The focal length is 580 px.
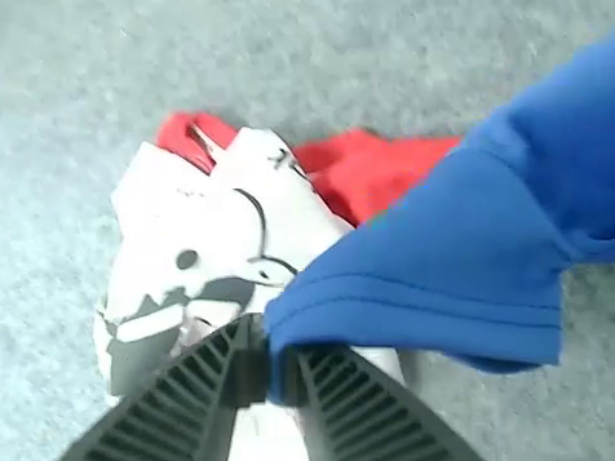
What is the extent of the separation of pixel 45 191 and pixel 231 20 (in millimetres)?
191

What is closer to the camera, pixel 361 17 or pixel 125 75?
pixel 361 17

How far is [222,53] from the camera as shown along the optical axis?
0.40 metres

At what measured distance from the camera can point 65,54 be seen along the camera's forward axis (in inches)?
18.74

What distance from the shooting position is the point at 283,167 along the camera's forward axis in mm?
283

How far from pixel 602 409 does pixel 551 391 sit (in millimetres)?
21

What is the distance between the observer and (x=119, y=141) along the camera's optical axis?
0.42m

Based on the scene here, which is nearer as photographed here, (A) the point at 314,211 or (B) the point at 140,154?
(A) the point at 314,211

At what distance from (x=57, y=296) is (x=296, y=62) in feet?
0.76

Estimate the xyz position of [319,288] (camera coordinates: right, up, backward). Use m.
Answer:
(0.003, -0.013, -0.126)

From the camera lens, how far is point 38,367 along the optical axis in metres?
0.40

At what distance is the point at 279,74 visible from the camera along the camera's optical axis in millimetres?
373

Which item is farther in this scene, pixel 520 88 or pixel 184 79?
pixel 184 79

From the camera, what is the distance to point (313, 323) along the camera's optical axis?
12.1 cm

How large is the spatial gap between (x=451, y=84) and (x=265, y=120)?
0.12 meters

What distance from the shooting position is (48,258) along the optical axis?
0.42 metres

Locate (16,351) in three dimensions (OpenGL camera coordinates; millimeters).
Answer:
(-206, -86, -413)
